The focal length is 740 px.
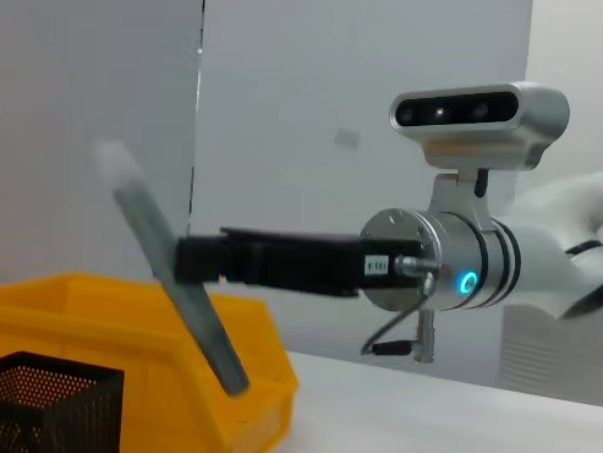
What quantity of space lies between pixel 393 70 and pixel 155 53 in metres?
0.29

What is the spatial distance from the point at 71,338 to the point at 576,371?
1527 mm

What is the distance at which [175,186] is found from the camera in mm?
932

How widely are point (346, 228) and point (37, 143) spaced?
15.98 inches

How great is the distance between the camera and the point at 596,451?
2.188 feet

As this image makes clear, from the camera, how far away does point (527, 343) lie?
182.8cm

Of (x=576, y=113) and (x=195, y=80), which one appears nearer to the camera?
(x=195, y=80)

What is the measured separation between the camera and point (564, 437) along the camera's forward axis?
0.70 m

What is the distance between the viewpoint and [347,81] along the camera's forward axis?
92.3cm

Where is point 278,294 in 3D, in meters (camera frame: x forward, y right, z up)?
(0.964, -0.030, -0.088)

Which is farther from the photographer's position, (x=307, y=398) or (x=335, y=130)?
(x=335, y=130)

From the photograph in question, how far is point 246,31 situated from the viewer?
0.94m

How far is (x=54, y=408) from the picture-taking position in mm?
354

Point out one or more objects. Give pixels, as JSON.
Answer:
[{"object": "art knife", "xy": [193, 312]}]

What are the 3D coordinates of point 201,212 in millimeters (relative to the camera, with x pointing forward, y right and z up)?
(976, -132, 19)

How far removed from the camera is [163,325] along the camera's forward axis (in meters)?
0.60

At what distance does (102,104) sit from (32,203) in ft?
0.46

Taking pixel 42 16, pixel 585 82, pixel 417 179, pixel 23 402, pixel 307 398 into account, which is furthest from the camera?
pixel 585 82
